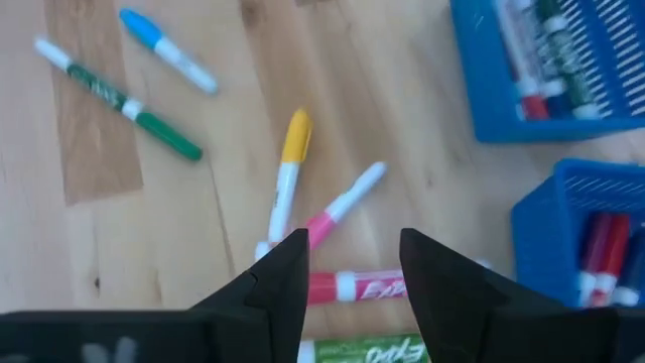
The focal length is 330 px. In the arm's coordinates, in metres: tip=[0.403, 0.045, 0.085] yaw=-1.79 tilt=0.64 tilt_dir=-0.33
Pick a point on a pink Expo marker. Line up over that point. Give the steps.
Pink Expo marker: at (353, 287)
Going straight down, the gripper lands at: (327, 256)
Offset right in the image ≈ 0.013 m
Offset up in the image ≈ -0.018 m
Image right, in the arm's axes = (cos(yaw), sin(yaw)) = (cos(-1.79), sin(-1.79)) = (-0.217, -0.976)
Image up, in the arm's axes = (-sin(yaw), cos(yaw)) = (0.976, -0.217)
Move = offset right × image right + offset up × image up = 0.013 × (-0.217, -0.976) + (-0.018) × (0.976, -0.217) = (-0.020, -0.009) m
Goal = tip + move = (0.403, 0.045) + (-0.020, -0.009) = (0.383, 0.036) m
Length of the move = √((-0.020)² + (-0.009)²) = 0.022 m
Lined up already (within 0.02 m)? 0.022 ≥ 0.02, so no
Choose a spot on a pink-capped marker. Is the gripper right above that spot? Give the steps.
Pink-capped marker: at (343, 203)
Going straight down, the gripper lands at: (327, 256)
Offset right in the image ≈ 0.009 m
Offset up in the image ≈ 0.033 m
Image right, in the arm's axes = (cos(yaw), sin(yaw)) = (cos(-1.79), sin(-1.79)) = (-0.217, -0.976)
Image up, in the arm's axes = (-sin(yaw), cos(yaw)) = (0.976, -0.217)
Move = offset right × image right + offset up × image up = 0.009 × (-0.217, -0.976) + 0.033 × (0.976, -0.217) = (0.030, -0.016) m
Goal = tip + move = (0.403, 0.045) + (0.030, -0.016) = (0.433, 0.029) m
Length of the move = √(0.030² + (-0.016)²) = 0.034 m
Lined up (within 0.02 m)? 0.034 ≥ 0.02, so no
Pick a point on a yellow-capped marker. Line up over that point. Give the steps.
Yellow-capped marker: at (287, 175)
Going straight down, the gripper lands at: (327, 256)
Offset right in the image ≈ -0.026 m
Offset up in the image ≈ 0.048 m
Image right, in the arm's axes = (cos(yaw), sin(yaw)) = (cos(-1.79), sin(-1.79)) = (-0.217, -0.976)
Image up, in the arm's axes = (-sin(yaw), cos(yaw)) = (0.976, -0.217)
Move = offset right × image right + offset up × image up = -0.026 × (-0.217, -0.976) + 0.048 × (0.976, -0.217) = (0.052, 0.015) m
Goal = tip + move = (0.403, 0.045) + (0.052, 0.015) = (0.455, 0.060) m
Length of the move = √(0.052² + 0.015²) = 0.054 m
Lined up already (within 0.02 m)? 0.054 ≥ 0.02, so no
